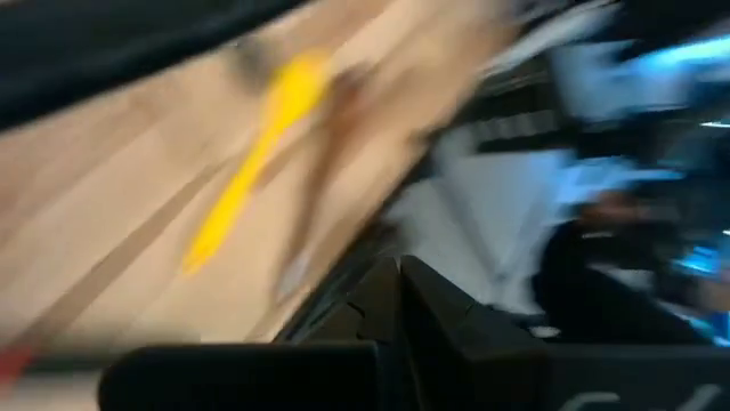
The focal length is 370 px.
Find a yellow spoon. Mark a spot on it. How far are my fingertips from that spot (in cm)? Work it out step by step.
Where the fingertips would meet: at (401, 273), depth ≈ 11.0 cm
Yellow spoon: at (298, 87), depth ≈ 32.0 cm
Forward = object depth - fingertip depth = 32.0 - 11.0 = 21.0 cm
Right of the fingertips ≈ -7.0 cm
Down from the fingertips ≈ -12.4 cm
Distance = sqrt(forward^2 + right^2 + down^2) = sqrt(21.0^2 + (-7.0)^2 + (-12.4)^2) = 25.4 cm
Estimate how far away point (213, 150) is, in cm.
27.8
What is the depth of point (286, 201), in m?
0.320
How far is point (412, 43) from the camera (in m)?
0.406
